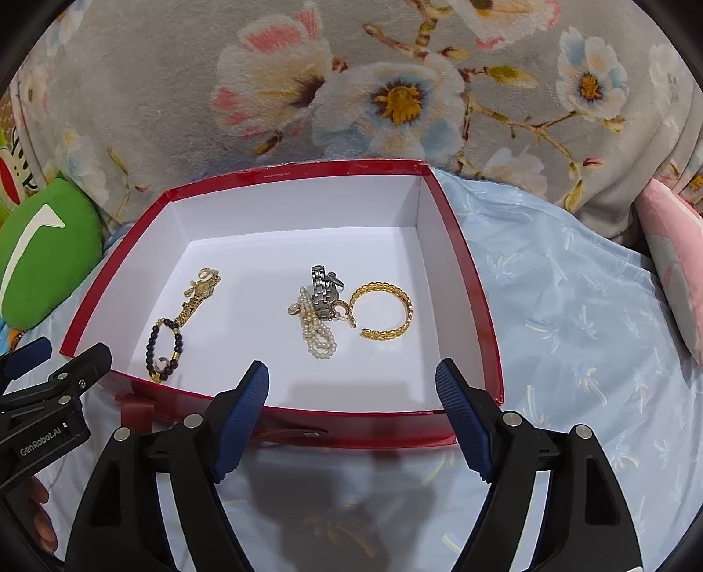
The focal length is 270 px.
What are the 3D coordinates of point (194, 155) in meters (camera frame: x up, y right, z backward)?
(0.225, -0.255, -0.343)

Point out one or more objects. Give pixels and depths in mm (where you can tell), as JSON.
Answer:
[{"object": "pearl string", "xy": [319, 337]}, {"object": "pink cushion", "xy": [672, 264]}, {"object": "gold open bangle", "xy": [387, 310]}, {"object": "green plush cushion", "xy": [40, 260]}, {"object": "gold watch", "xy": [199, 296], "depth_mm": 271}, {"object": "red box", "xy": [475, 282], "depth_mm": 150}]

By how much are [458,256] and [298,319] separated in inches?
5.92

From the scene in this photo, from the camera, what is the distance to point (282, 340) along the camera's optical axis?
9.24 inches

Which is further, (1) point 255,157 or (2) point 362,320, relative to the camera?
(1) point 255,157

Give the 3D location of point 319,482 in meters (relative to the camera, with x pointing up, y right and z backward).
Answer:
(-0.129, -0.023, -0.155)

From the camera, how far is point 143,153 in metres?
0.307

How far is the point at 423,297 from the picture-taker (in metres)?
0.255

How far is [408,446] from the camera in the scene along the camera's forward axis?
16.5 cm

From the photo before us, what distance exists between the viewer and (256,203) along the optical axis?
0.305m

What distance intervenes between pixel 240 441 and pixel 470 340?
0.137 m

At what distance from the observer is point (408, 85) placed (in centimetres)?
26.6

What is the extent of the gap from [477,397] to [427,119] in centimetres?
36.2

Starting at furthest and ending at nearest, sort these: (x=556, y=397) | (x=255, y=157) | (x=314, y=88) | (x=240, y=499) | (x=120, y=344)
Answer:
(x=255, y=157), (x=314, y=88), (x=120, y=344), (x=556, y=397), (x=240, y=499)

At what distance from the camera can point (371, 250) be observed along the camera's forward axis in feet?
0.986

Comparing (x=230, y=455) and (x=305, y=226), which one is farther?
(x=305, y=226)

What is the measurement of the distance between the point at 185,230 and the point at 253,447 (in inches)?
11.99

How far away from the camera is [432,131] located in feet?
1.063
